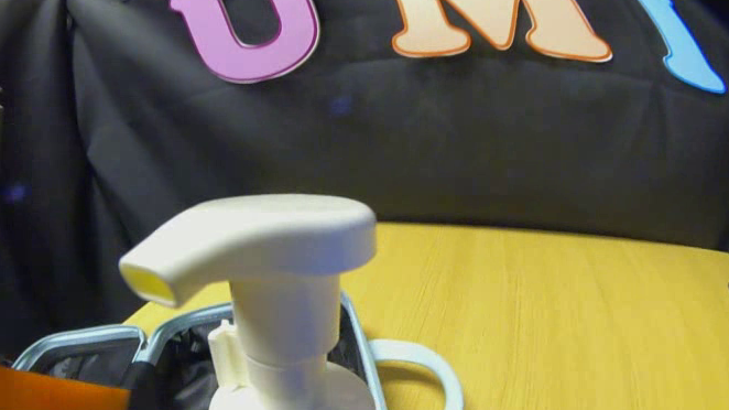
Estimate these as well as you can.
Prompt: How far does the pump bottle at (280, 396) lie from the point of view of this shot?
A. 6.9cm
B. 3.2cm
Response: A

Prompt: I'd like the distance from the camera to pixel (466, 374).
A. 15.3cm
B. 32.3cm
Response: B

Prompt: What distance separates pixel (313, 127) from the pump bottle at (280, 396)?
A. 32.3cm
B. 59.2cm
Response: B

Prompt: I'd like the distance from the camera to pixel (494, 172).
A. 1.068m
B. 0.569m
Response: B

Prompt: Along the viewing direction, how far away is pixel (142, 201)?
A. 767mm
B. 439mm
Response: A

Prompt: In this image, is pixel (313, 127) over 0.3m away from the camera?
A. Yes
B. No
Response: A

